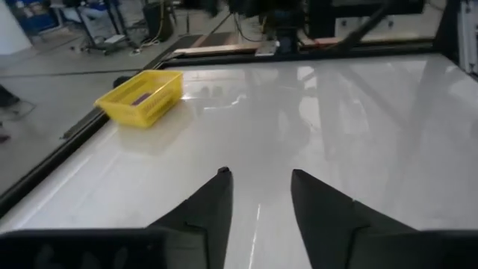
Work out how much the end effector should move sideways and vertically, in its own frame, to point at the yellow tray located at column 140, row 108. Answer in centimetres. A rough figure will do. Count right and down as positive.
-19, 5

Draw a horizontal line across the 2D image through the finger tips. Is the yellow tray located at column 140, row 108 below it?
no

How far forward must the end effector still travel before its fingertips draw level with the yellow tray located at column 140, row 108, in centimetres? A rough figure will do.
33

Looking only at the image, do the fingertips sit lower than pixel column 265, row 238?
no

